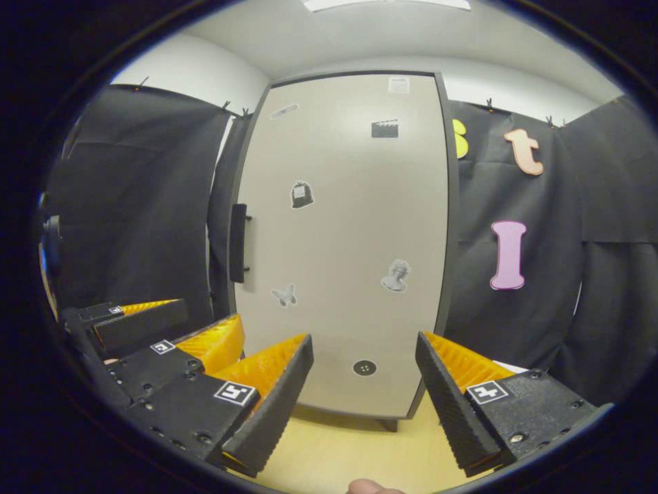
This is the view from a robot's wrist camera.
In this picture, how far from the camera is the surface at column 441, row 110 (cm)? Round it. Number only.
27

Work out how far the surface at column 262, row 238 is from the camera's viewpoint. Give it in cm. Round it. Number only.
36

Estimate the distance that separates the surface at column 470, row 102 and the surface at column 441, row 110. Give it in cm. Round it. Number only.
72

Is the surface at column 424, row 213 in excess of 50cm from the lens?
no

